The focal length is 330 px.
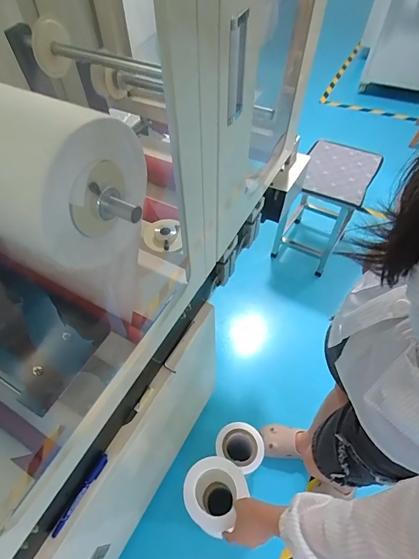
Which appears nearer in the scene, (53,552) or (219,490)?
(53,552)

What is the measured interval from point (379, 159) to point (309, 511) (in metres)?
1.28

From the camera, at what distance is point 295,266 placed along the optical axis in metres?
1.63

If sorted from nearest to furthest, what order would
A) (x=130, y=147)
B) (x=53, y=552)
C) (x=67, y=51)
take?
1. (x=130, y=147)
2. (x=53, y=552)
3. (x=67, y=51)

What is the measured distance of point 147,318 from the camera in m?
0.58

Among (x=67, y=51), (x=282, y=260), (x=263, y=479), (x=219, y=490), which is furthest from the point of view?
(x=282, y=260)

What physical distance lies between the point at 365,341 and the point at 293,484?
81.0cm

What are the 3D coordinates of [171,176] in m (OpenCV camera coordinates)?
(-0.094, -0.242, 0.793)

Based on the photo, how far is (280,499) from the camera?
102.5 centimetres

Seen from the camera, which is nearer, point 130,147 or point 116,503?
point 130,147

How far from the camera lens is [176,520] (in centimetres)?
102.8

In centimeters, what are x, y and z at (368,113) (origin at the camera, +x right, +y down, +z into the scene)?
(102.8, -107.7, 229.9)

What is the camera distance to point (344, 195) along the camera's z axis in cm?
124.3

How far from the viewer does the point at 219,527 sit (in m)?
0.57

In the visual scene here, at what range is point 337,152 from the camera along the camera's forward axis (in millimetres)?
1351

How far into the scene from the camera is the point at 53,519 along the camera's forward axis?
0.48 meters

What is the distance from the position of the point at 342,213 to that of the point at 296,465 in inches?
36.48

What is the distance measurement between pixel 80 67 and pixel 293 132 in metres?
0.47

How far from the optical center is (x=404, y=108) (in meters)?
2.25

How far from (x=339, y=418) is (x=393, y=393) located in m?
0.22

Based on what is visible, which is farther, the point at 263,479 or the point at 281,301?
the point at 281,301

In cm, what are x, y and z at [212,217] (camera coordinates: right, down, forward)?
(0.3, -9.4, 51.4)

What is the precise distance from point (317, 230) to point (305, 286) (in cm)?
27.7
